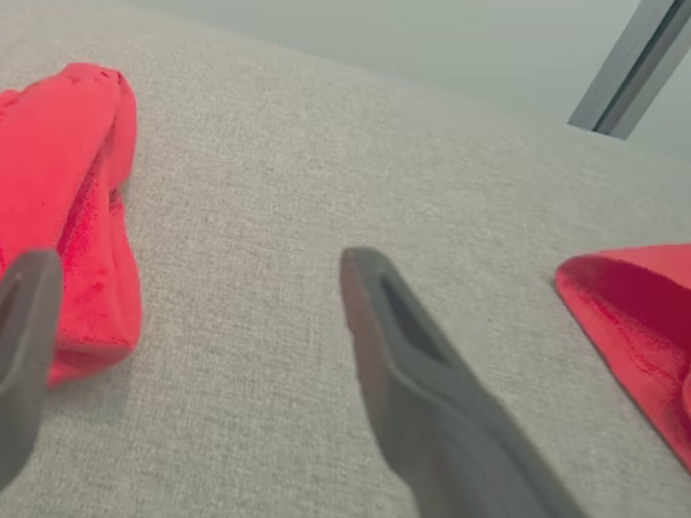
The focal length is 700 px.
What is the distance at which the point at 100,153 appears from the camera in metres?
0.227

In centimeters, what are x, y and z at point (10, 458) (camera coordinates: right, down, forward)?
(-3.9, 2.3, 7.7)

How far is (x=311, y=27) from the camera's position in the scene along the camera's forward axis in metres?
0.753

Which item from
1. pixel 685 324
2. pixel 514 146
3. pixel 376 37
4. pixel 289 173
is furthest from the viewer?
pixel 376 37

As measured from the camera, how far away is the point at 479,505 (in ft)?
0.227

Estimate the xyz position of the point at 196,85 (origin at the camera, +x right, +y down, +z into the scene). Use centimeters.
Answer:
(-7.6, -9.0, 35.5)

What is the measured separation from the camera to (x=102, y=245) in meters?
0.199

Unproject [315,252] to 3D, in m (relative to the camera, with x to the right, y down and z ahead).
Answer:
(-0.012, -0.002, 0.271)

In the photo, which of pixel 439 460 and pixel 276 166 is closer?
pixel 439 460

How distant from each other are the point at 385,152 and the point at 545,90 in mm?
492

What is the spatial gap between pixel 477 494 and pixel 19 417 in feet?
0.166

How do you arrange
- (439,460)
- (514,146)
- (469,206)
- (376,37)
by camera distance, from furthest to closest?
1. (376,37)
2. (514,146)
3. (469,206)
4. (439,460)

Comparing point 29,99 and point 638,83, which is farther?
point 638,83

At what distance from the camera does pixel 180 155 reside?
11.65 inches

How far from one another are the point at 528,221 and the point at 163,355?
0.196 meters

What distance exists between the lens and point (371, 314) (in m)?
0.093

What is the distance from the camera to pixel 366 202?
12.24 inches

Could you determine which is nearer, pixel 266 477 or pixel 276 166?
pixel 266 477

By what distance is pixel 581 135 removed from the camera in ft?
1.571

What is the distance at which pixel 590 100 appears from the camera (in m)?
0.804

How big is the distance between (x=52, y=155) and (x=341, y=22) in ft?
1.990

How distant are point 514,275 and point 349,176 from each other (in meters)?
0.082
